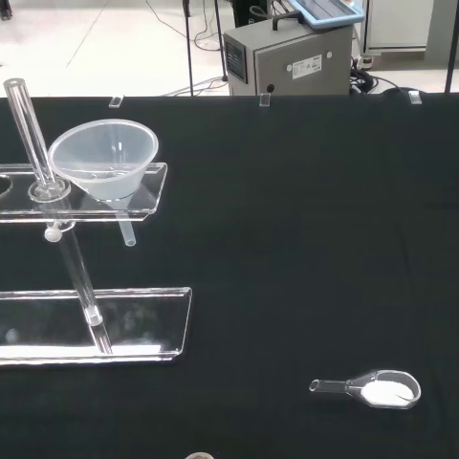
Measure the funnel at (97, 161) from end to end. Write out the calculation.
True size: about 7.2 cm
Edges: (83, 190), (119, 120)
Size in the image = sqrt((119 - 83)^2 + (190 - 120)^2) = 79 px
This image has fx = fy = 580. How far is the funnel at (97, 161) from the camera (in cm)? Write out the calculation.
Depth = focal length * true size / size in the image = 580 * 7.2 / 79 = 52.9 cm
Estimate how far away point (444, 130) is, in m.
0.954
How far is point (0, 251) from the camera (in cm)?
73.0
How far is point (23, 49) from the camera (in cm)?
261.7
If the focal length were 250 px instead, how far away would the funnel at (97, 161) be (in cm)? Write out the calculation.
Depth = focal length * true size / size in the image = 250 * 7.2 / 79 = 22.8 cm
